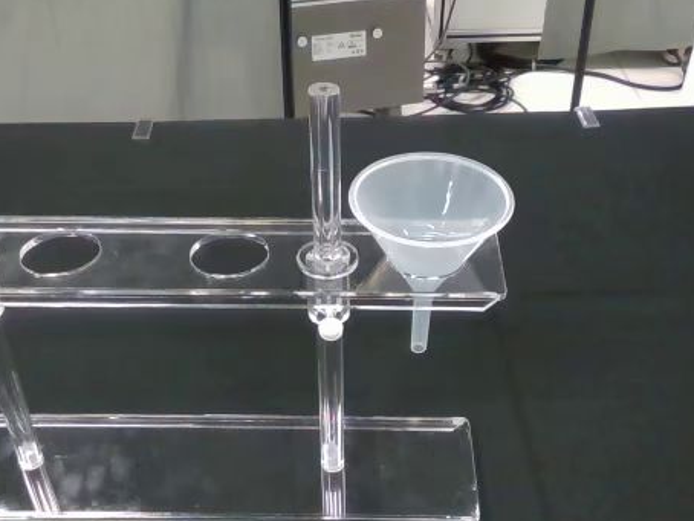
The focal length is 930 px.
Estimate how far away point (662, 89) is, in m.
2.45
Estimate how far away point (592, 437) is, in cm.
67.7
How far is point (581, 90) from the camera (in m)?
2.33
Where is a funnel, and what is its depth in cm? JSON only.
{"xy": [430, 208], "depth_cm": 53.6}
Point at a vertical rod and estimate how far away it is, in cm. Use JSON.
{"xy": [324, 93], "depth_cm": 47.1}
